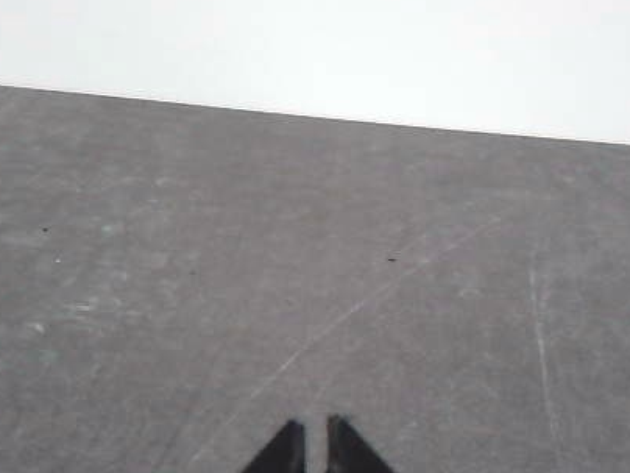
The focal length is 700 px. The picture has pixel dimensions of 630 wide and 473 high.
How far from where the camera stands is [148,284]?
0.41 m

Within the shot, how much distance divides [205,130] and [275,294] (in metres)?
0.28

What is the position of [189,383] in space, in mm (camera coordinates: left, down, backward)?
(60, 70, -336)

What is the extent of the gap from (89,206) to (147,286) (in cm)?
11.3

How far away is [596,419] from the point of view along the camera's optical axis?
343mm

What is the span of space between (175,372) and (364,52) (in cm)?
43.2

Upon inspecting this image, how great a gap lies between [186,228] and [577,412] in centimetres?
26.9

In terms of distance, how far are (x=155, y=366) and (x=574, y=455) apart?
0.664ft

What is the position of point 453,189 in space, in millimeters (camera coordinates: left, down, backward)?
(-114, -38, -585)

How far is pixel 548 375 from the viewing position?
37.1 cm

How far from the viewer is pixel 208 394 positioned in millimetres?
330

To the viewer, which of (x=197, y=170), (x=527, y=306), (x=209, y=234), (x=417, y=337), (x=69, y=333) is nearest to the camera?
(x=69, y=333)

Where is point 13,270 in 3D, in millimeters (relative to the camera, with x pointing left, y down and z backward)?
(175, 20, -409)

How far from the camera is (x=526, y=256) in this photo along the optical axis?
0.49 meters

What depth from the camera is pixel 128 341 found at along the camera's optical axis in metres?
0.36

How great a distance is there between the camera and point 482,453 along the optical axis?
314mm

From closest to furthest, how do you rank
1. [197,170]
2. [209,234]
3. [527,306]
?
1. [527,306]
2. [209,234]
3. [197,170]

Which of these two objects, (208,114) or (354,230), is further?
(208,114)

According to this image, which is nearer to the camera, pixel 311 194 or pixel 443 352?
pixel 443 352

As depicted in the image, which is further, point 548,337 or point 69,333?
point 548,337

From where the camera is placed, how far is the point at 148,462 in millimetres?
289

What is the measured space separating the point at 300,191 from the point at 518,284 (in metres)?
0.19

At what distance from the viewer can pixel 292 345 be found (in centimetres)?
37.1
